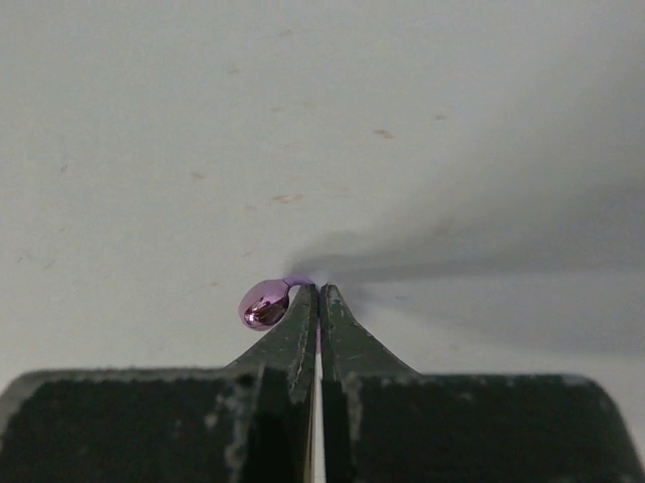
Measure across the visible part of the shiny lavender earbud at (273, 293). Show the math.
Real size ≈ 2.4 cm
Edge pixels: (247, 325), (289, 275)
Apparent size = sqrt((289 - 247)^2 + (325 - 275)^2) = 65 px
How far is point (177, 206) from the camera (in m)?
0.149
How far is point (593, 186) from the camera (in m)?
0.140
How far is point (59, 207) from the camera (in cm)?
15.1
